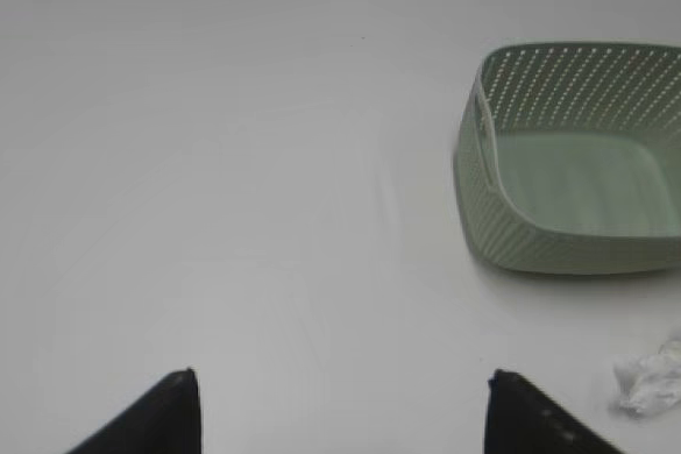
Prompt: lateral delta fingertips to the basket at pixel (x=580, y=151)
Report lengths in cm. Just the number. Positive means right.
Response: 20.2

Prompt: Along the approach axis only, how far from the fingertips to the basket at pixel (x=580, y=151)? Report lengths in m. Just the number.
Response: 0.386

